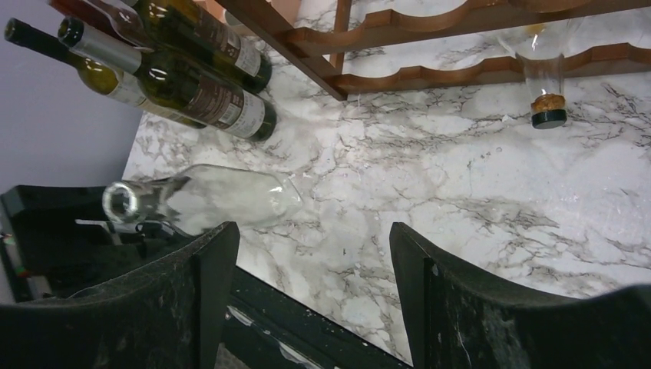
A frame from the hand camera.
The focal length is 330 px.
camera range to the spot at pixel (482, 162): 0.388 m
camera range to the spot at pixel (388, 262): 0.425 m
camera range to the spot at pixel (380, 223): 0.438 m
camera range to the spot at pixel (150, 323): 0.074 m
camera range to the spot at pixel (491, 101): 0.393 m
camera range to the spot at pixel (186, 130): 0.666 m
